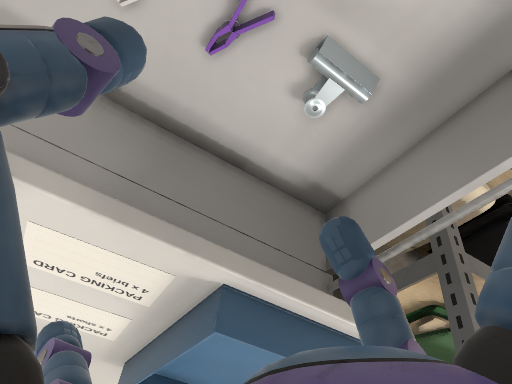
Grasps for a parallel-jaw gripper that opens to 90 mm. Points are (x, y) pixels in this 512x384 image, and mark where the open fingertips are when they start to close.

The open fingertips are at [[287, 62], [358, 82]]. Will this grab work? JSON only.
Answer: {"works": false, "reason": "finger_hits_object"}

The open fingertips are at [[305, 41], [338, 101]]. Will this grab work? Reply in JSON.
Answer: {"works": true}

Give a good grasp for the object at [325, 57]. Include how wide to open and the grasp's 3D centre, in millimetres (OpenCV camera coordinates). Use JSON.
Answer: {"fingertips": [[301, 68], [375, 99]], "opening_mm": 88, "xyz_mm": [88, -114, 417]}

